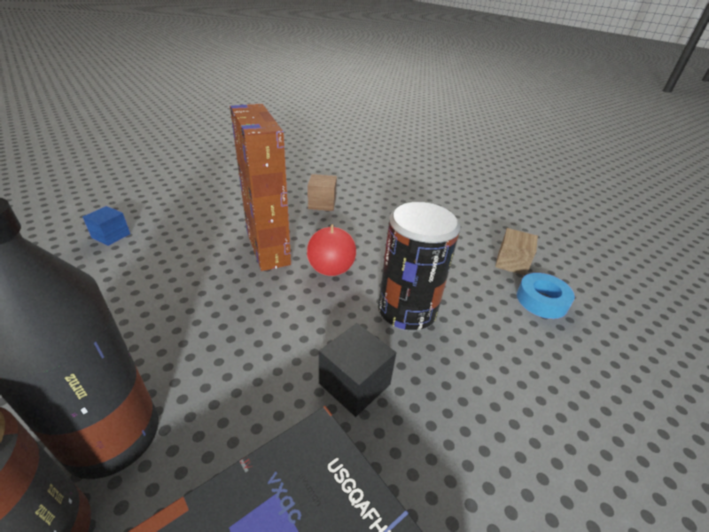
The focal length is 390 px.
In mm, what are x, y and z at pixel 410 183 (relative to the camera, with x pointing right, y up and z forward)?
(100, 147, 690)

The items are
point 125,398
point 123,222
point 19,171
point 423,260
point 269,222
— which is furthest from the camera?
point 19,171

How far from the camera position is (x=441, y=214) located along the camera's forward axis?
1.209 feet

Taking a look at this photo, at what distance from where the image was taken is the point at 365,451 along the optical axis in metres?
0.310

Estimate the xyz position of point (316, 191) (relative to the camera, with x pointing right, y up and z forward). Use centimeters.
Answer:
(-5.6, 11.0, 58.0)

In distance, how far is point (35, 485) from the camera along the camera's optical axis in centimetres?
20.6

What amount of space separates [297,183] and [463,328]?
38.6 cm

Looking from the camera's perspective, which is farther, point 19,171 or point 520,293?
point 19,171

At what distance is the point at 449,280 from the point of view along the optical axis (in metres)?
0.484

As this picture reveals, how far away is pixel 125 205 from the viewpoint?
0.578m

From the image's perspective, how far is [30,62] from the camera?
1185mm

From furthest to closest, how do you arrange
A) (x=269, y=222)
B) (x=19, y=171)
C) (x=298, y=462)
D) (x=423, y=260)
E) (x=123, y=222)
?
(x=19, y=171) → (x=123, y=222) → (x=269, y=222) → (x=423, y=260) → (x=298, y=462)

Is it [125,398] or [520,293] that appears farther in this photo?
[520,293]

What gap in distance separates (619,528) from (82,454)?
0.376 meters

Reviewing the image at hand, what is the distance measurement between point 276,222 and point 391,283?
15.3cm

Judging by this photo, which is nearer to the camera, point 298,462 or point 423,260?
point 298,462

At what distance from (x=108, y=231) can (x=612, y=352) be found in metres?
0.602

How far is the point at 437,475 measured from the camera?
0.299m

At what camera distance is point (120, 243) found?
505 millimetres

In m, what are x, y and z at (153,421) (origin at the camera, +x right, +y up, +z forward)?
(-0.158, -0.123, 0.308)

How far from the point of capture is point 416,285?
14.54 inches

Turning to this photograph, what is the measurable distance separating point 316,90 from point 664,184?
867mm
